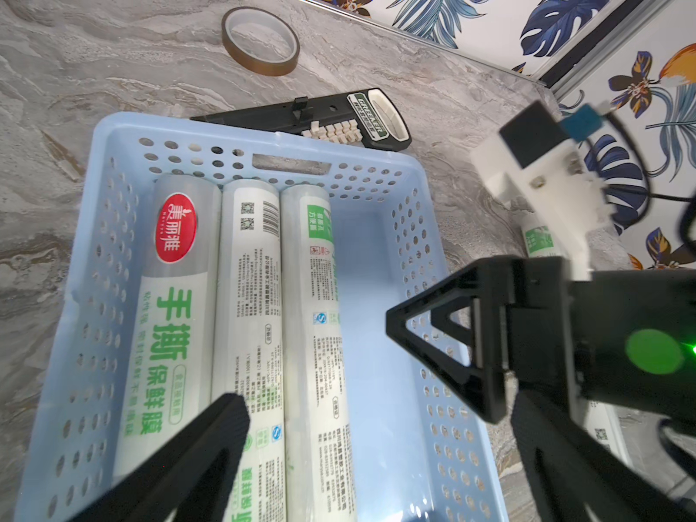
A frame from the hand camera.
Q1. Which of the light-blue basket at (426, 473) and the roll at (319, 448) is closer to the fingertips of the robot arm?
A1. roll

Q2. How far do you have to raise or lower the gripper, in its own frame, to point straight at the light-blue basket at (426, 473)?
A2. down by 8.2 inches

